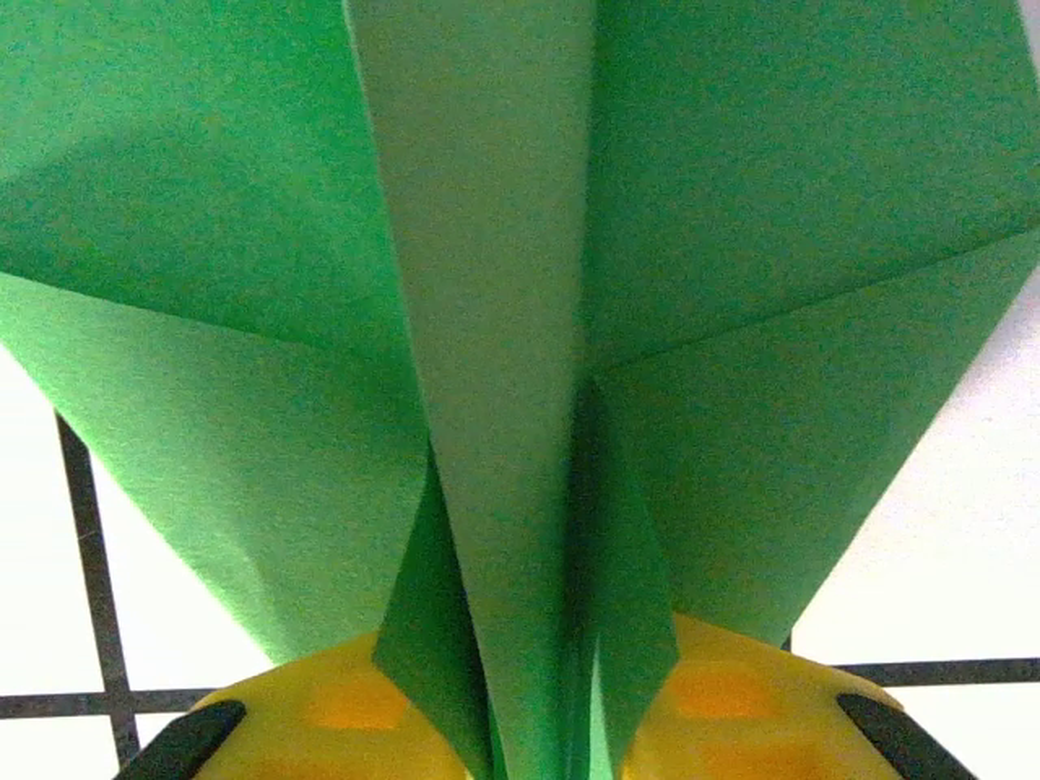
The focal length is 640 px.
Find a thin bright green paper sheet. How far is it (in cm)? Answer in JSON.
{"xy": [699, 247], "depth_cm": 7.6}
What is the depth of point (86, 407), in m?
0.09
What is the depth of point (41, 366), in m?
0.09
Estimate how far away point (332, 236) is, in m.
0.08
